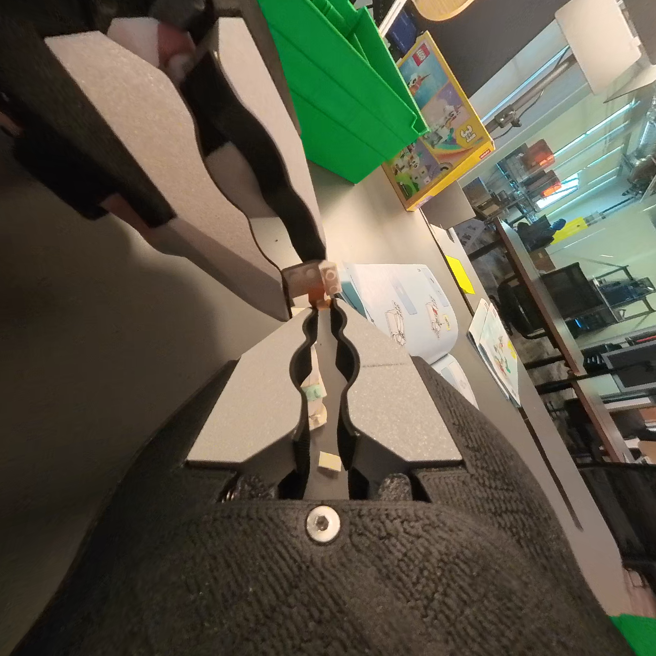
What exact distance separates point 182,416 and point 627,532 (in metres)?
2.367

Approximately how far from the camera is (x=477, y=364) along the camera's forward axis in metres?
0.416

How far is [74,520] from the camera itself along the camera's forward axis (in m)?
0.097

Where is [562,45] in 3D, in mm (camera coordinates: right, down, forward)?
(2923, -3516, 3547)

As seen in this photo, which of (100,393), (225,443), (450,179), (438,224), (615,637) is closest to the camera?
(615,637)

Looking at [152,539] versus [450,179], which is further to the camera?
[450,179]

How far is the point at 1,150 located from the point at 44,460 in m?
0.138

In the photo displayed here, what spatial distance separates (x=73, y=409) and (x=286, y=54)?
0.263 m

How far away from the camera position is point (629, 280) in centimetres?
453.0

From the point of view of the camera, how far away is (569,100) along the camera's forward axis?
3828 mm

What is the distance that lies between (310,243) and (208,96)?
0.062 meters

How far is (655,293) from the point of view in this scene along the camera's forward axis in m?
4.236

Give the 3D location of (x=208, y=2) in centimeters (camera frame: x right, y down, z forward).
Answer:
(-3.9, -10.5, 9.2)

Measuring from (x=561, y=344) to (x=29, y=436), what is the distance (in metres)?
2.429

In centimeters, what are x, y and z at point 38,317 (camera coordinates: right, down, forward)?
(-11.6, -0.4, 11.2)

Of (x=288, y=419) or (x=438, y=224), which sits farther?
(x=438, y=224)

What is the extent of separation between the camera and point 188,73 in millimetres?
96

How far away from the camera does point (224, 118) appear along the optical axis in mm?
102

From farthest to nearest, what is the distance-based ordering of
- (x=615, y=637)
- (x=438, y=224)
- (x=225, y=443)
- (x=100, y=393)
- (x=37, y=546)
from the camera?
1. (x=438, y=224)
2. (x=100, y=393)
3. (x=37, y=546)
4. (x=225, y=443)
5. (x=615, y=637)

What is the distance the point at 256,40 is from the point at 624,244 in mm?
6842

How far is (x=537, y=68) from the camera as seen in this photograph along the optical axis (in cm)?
375.3

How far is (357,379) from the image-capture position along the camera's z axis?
3.41 inches
